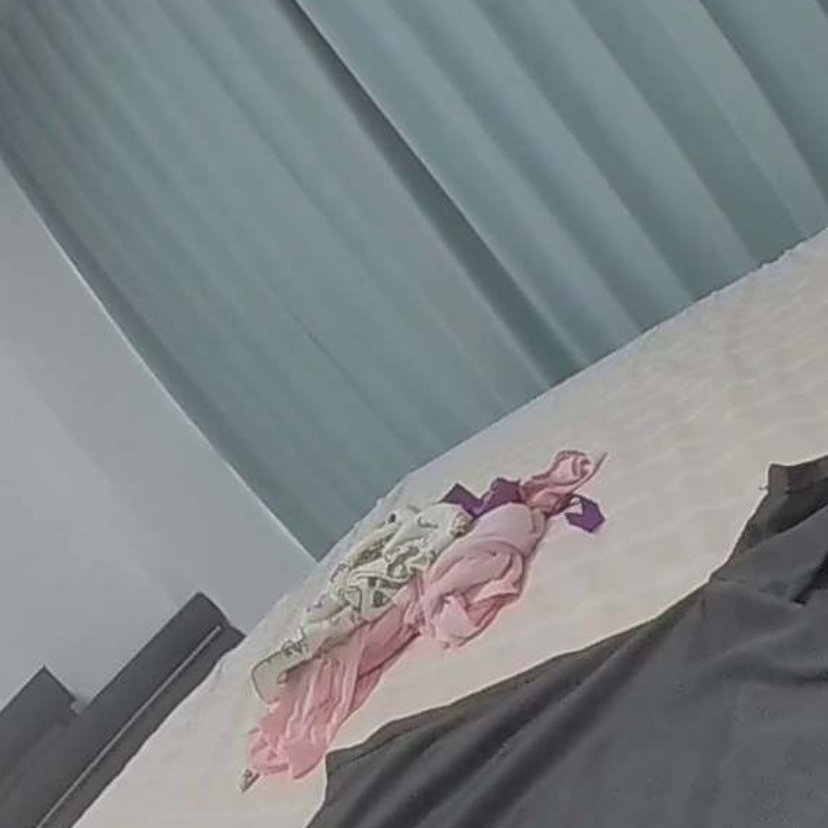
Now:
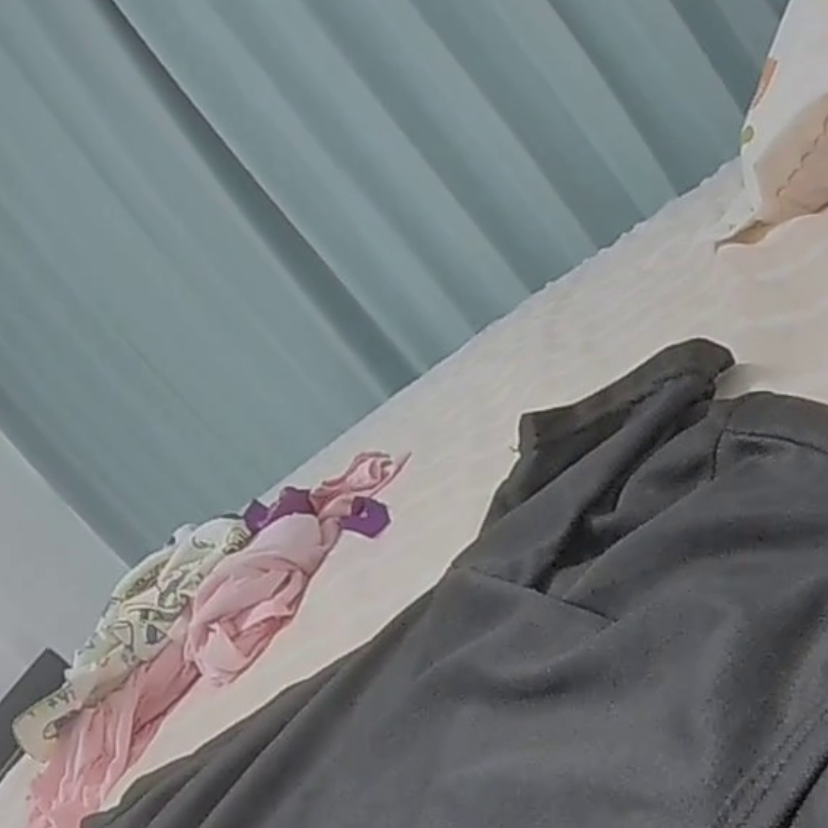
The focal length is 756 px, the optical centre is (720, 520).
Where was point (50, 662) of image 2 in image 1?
[202, 606]
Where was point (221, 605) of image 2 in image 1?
[455, 581]
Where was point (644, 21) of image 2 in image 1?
[809, 45]
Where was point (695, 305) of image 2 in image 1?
out of view
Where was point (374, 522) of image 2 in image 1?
[588, 517]
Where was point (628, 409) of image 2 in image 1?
out of view
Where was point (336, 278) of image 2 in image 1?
[504, 270]
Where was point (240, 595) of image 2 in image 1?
[472, 573]
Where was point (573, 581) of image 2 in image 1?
out of view
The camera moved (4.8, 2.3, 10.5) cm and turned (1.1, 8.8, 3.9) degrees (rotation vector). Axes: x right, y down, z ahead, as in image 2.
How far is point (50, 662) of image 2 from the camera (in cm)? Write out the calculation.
In image 1: (202, 606)
Lens distortion: too large to triangulate
Estimated depth ~ 207.6 cm
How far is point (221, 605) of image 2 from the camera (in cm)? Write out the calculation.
In image 1: (455, 581)
Lens distortion: too large to triangulate
Estimated depth ~ 51.1 cm
